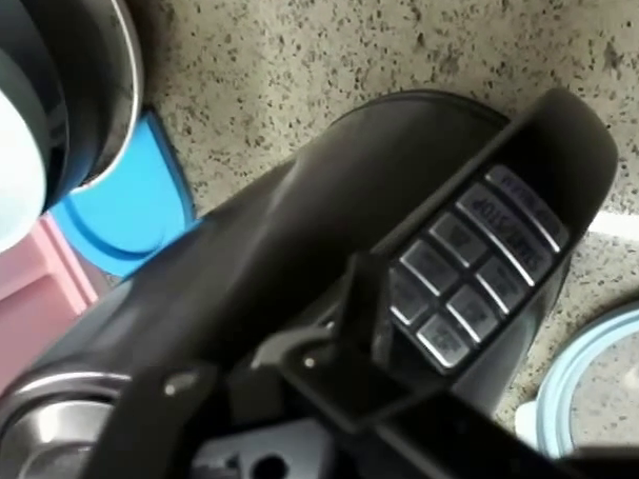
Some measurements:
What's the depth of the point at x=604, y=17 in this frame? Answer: 33.6 centimetres
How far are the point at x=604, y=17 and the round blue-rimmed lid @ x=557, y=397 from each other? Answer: 21.0 centimetres
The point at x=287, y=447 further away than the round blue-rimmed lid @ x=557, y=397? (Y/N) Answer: N
